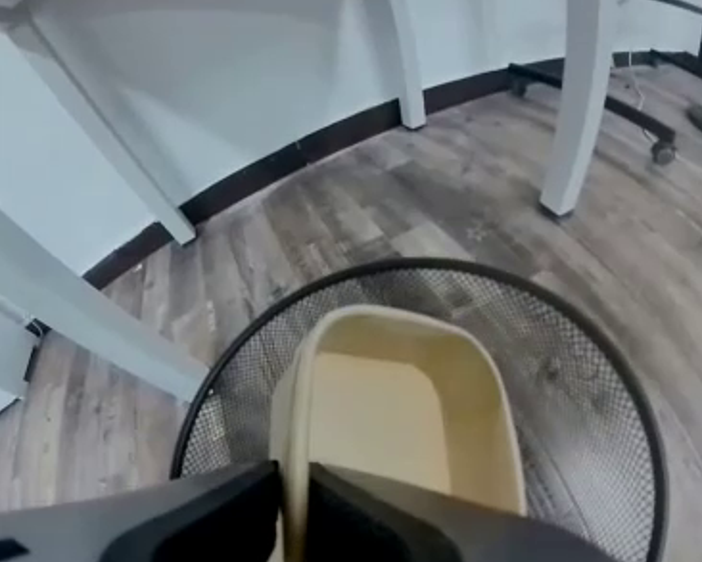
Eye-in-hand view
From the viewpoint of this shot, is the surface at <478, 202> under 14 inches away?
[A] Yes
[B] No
[B] No
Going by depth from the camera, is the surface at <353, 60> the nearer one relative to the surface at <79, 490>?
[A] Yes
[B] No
[B] No
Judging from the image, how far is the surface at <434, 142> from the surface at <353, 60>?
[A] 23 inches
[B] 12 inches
[B] 12 inches
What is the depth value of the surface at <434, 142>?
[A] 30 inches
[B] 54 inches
[A] 30 inches
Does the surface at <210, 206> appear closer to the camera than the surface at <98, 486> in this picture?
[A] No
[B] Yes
[A] No
